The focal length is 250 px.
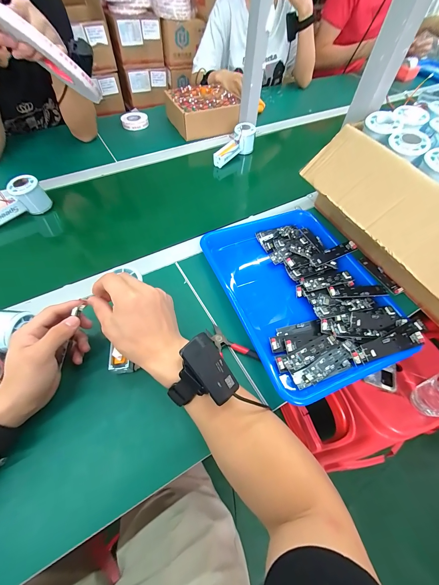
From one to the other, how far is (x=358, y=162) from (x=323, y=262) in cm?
16.8

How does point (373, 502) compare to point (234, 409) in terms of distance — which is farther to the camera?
point (373, 502)

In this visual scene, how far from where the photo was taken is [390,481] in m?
0.904

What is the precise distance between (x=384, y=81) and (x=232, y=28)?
33.30 inches

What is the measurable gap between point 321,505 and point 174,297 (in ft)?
1.237

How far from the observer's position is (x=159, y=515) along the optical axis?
1.263 feet

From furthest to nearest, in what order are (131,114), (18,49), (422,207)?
1. (131,114)
2. (18,49)
3. (422,207)

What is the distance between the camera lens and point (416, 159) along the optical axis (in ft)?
1.225

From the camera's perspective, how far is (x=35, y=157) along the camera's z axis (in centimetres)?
74.9

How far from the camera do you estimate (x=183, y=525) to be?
1.194ft

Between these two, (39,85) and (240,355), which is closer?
(240,355)

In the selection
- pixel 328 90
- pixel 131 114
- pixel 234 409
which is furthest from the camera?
pixel 328 90

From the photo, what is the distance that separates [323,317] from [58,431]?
388 mm

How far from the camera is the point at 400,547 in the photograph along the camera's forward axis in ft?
2.624

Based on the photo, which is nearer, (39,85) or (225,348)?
(225,348)

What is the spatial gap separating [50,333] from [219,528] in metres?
0.380

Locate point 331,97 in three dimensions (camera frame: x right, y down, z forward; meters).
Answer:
(0.530, -0.919, 1.164)

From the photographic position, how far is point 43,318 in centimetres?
30.7

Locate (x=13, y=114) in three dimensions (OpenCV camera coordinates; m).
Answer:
(-0.557, -0.482, 0.666)

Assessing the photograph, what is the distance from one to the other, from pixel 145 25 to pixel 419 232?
1637 mm

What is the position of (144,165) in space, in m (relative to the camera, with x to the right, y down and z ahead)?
(-0.200, -0.341, 0.661)

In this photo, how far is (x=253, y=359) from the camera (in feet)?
1.208

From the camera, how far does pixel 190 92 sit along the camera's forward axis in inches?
29.45
